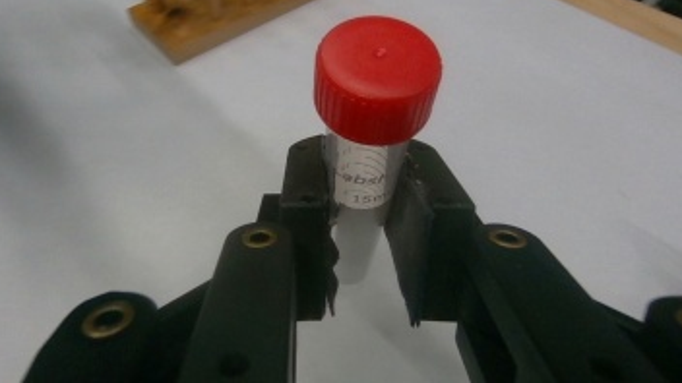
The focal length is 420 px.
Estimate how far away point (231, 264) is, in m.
0.064
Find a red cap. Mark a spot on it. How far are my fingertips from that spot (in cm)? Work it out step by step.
Where the fingertips would meet: pixel (350, 174), depth ≈ 11.2 cm
Red cap: pixel (378, 58), depth ≈ 6.3 cm
Ahead = object depth − fingertip depth = 6.3 − 11.2 = -4.9 cm
Right of the fingertips ≈ 0.0 cm
Down from the fingertips ≈ -2.0 cm
Total distance = √(ahead² + right² + down²) = √((-4.9)² + 0.0² + (-2.0)²) = 5.3 cm
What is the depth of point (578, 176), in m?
0.254
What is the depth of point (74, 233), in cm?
22.0
